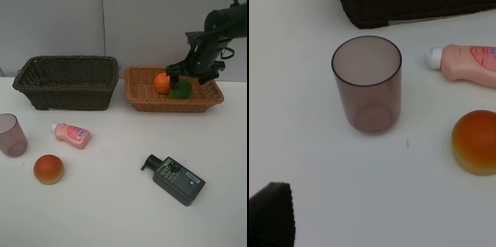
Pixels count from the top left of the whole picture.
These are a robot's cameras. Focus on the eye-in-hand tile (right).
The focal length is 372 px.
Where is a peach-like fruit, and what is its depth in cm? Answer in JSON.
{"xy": [484, 141], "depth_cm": 37.5}
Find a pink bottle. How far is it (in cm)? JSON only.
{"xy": [480, 66], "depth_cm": 45.0}
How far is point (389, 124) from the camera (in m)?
0.417
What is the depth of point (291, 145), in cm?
42.0
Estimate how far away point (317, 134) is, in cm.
42.9
